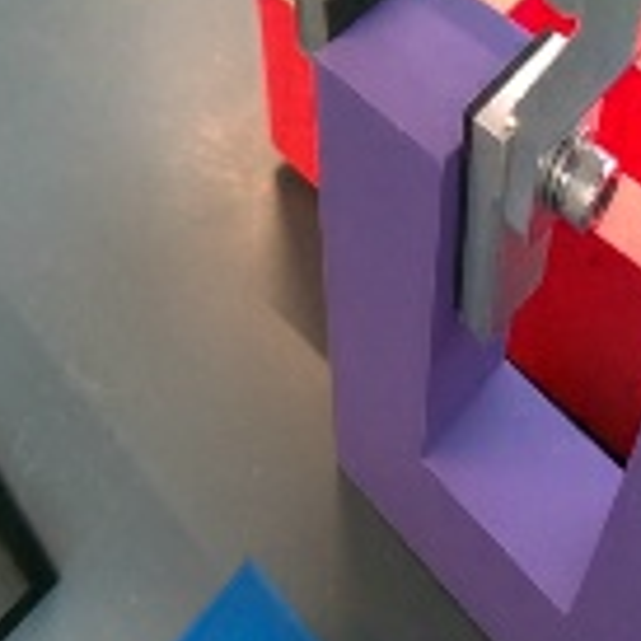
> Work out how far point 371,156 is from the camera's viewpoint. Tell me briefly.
Depth: 13.5 centimeters.
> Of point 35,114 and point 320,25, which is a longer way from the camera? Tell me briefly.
Point 35,114 is deeper.
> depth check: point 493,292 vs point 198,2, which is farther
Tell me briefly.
Farther: point 198,2
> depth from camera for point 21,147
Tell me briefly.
About 26.9 centimeters.
